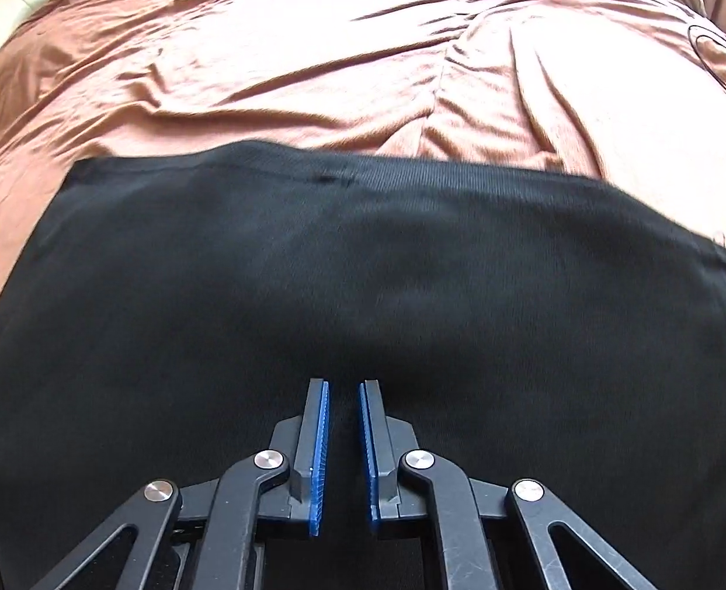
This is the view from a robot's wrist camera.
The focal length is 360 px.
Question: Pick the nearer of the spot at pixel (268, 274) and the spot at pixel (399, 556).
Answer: spot at pixel (399, 556)

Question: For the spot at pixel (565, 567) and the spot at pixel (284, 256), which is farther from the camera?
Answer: spot at pixel (284, 256)

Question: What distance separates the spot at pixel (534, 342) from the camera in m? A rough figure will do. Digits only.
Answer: 0.12

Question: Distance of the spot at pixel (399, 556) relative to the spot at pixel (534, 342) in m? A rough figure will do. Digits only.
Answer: 0.08

